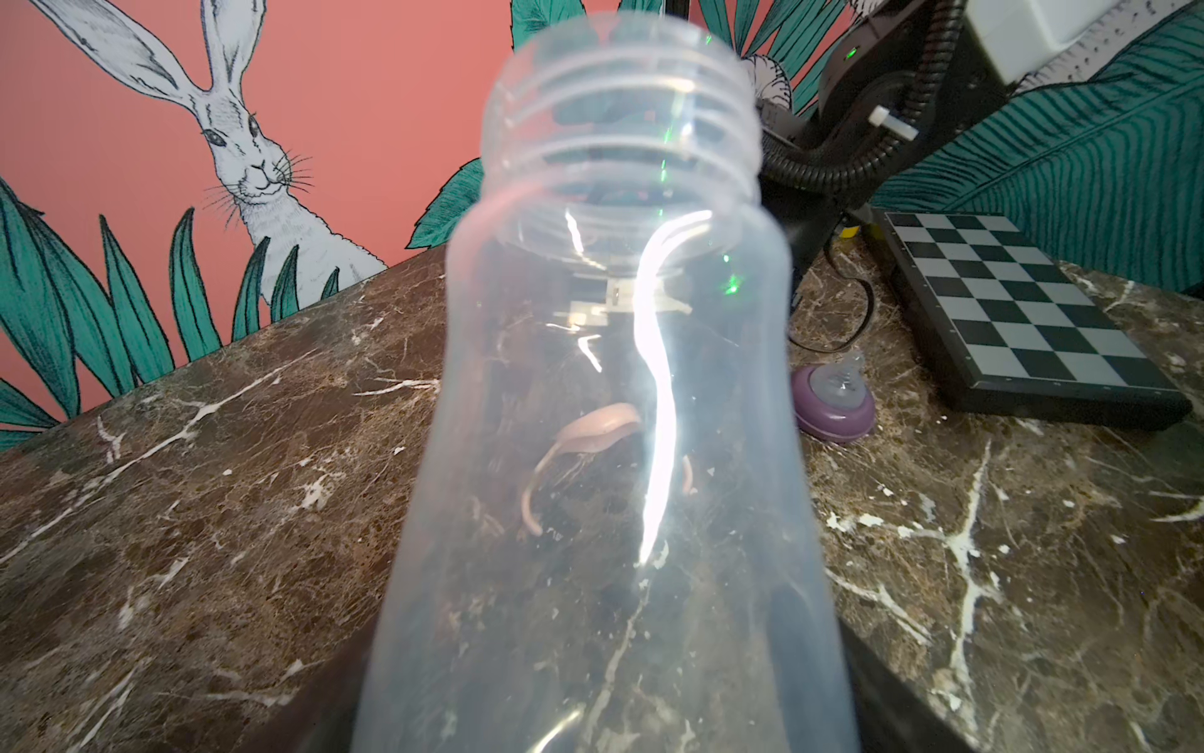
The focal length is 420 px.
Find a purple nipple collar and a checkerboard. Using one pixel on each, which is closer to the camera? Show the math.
Purple nipple collar: at (833, 406), depth ≈ 32.2 cm
Checkerboard: at (1017, 313), depth ≈ 37.7 cm
Comparison: 32.2 < 37.7
Answer: purple nipple collar
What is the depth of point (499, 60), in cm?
56.9
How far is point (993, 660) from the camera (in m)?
0.232
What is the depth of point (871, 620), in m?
0.248
